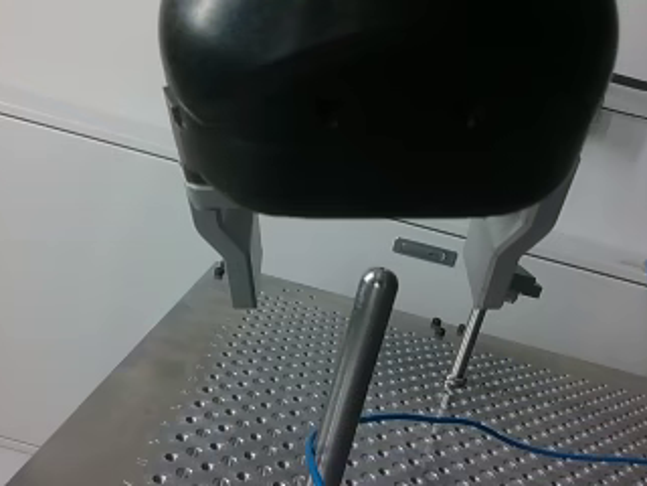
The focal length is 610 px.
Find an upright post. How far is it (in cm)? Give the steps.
Location: (354, 385)
Endpoints: (336, 371), (369, 381)
Size in pixels = √((369 − 336)² + (381 − 371)²) = 34 px
Actual size ≈ 1.1 cm
Depth = focal length × actual size ÷ size in pixels = 610 × 1.1 ÷ 34 = 19.7 cm
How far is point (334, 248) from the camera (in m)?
1.095
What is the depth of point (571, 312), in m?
1.110
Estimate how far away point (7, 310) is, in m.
1.186
